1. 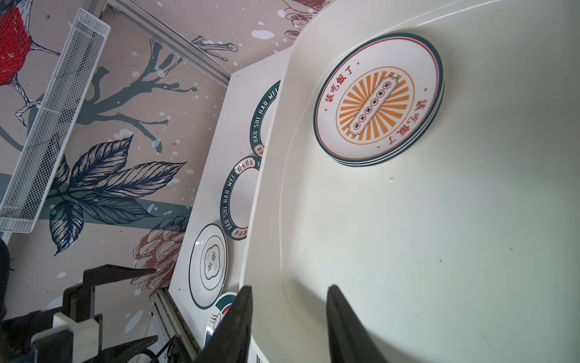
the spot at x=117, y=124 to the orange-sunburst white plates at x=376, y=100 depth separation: 11.0 inches
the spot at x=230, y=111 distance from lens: 25.5 inches
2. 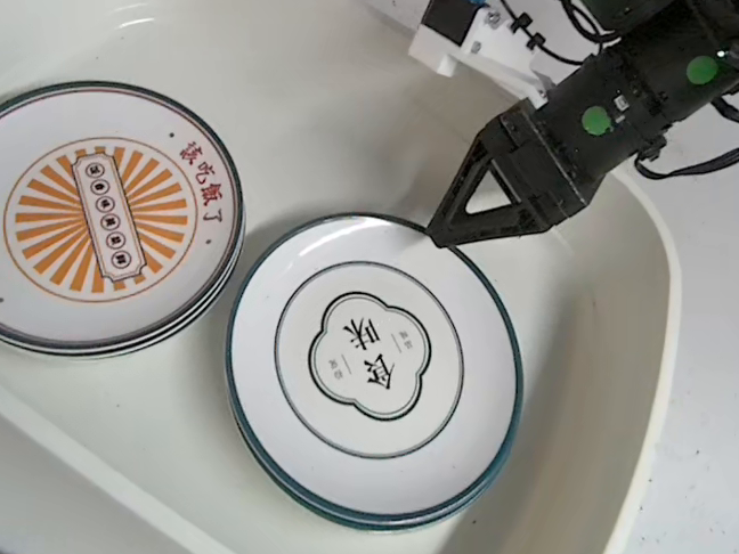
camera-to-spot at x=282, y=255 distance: 19.5 inches
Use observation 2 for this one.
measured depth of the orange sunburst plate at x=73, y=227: 18.9 inches
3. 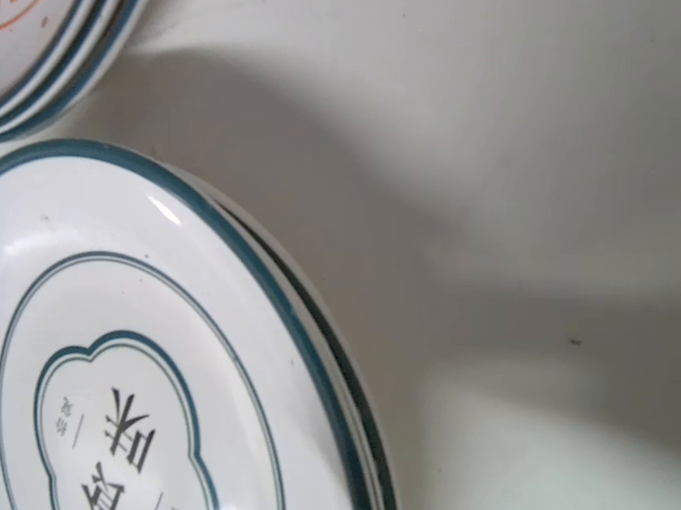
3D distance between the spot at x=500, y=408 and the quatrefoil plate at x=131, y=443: 4.1 inches
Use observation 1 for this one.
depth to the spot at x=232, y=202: 19.9 inches
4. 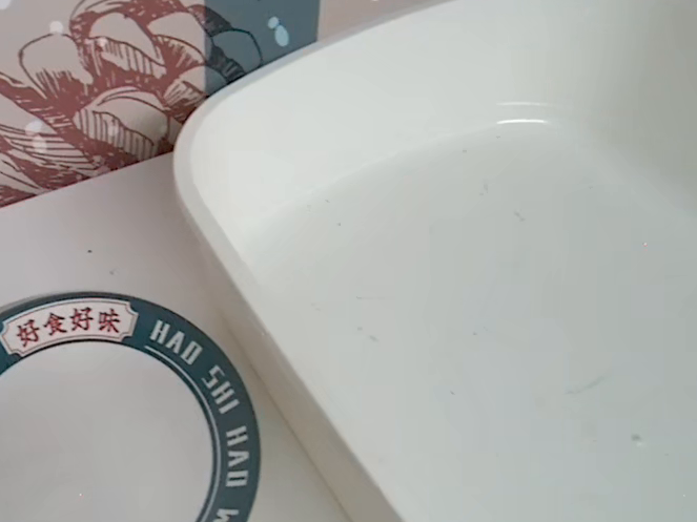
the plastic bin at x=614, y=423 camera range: 16.1 inches
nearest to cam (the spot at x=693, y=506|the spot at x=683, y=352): The spot at x=693, y=506
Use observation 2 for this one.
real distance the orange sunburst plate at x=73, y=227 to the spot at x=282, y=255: 5.1 inches
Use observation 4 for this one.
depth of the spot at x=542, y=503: 14.6 inches
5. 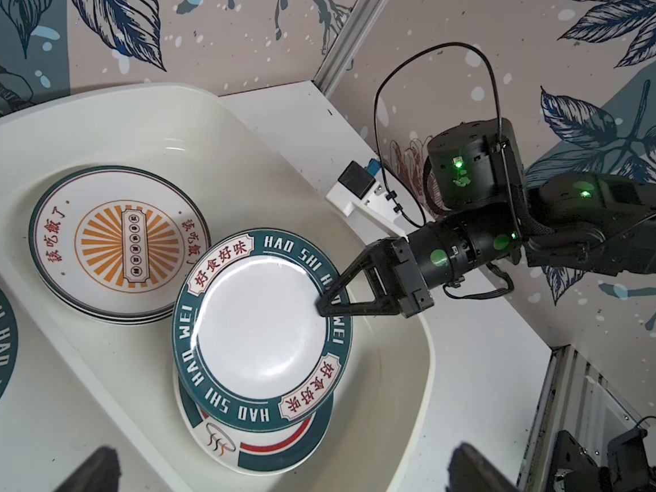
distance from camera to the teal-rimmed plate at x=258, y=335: 14.9 inches
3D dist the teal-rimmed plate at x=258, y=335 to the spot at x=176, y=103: 11.8 inches
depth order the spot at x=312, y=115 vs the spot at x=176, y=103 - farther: The spot at x=312, y=115
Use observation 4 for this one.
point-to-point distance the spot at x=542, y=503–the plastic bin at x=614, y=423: 2.4 inches
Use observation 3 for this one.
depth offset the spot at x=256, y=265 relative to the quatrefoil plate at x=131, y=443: -1.7 inches
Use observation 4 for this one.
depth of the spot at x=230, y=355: 15.1 inches
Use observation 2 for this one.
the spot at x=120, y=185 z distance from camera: 19.6 inches
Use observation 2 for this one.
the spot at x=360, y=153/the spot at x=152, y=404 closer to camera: The spot at x=152, y=404
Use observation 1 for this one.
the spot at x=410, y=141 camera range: 9.5 inches
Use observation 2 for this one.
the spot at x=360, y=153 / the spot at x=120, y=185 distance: 6.9 inches
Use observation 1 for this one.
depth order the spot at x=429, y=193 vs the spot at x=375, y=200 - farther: The spot at x=375, y=200
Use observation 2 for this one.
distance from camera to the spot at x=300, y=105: 22.5 inches
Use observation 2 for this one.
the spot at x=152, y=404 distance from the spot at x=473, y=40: 10.6 inches
